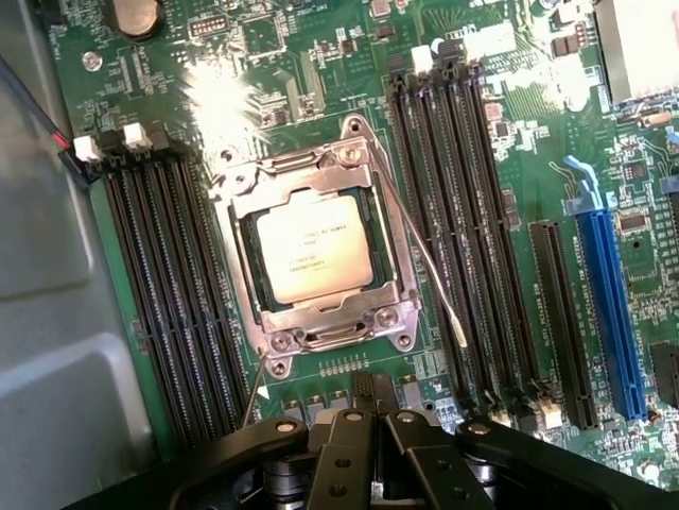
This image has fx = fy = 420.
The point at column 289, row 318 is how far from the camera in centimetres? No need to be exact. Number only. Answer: 17
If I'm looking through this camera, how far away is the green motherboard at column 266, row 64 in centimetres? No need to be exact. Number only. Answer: 18
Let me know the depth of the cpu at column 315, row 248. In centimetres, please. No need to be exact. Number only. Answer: 17
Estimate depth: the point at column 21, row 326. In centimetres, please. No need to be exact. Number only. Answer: 13
